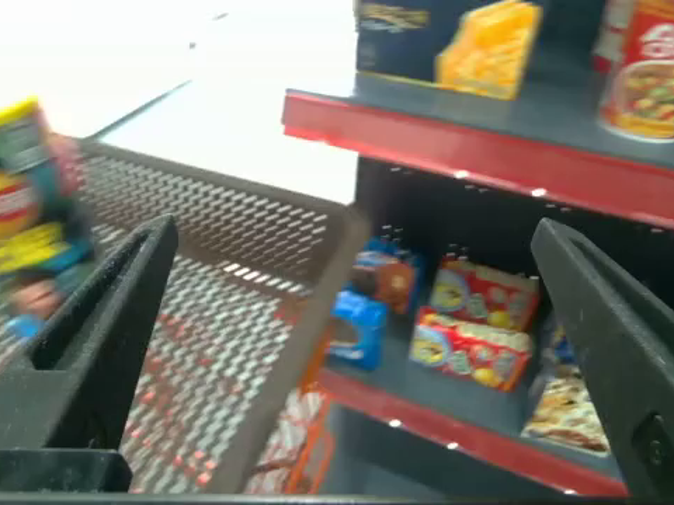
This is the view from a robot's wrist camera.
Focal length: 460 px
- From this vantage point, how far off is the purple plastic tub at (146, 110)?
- I don't see the purple plastic tub anywhere in the frame.
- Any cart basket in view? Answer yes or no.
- yes
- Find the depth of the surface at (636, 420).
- From the lens, the surface at (636, 420) is about 86 millimetres away.
